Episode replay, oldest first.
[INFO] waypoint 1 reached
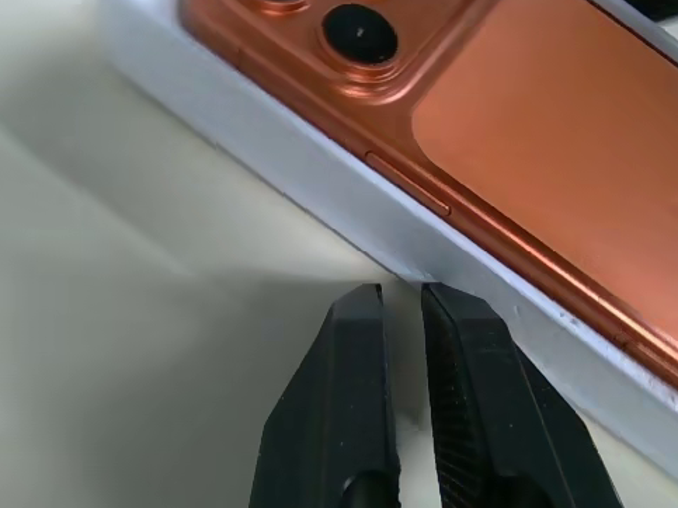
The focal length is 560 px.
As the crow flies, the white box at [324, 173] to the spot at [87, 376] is 50 millimetres.
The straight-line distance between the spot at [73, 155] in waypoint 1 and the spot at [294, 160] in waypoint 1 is 39 millimetres.
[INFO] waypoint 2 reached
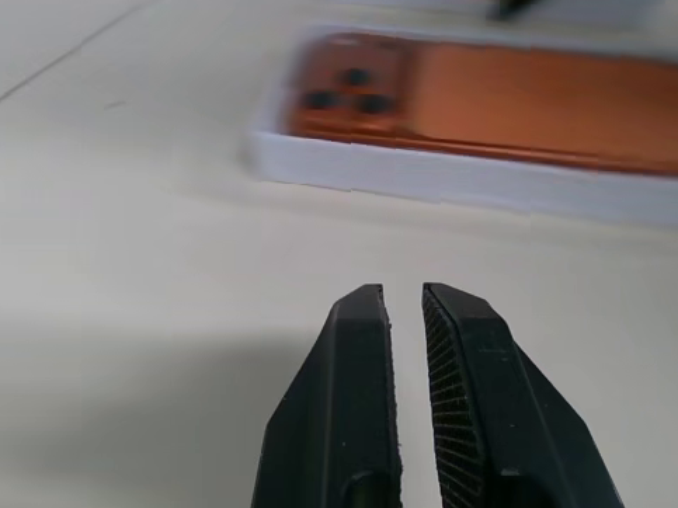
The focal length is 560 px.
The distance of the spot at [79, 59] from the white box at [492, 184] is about 201 millimetres.
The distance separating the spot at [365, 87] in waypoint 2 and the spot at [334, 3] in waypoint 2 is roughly 121 millimetres.
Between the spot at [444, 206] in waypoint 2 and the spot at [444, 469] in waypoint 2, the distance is 135 millimetres.
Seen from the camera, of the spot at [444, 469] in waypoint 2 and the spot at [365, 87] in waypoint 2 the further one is the spot at [365, 87] in waypoint 2.
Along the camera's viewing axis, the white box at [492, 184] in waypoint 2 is 187 millimetres out.
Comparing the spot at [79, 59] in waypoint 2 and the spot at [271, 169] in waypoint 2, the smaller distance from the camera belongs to the spot at [271, 169] in waypoint 2.
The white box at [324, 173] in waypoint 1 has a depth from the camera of 95 millimetres.
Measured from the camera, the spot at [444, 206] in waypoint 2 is 198 millimetres away.
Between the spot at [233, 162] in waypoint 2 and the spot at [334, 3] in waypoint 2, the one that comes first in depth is the spot at [233, 162] in waypoint 2.
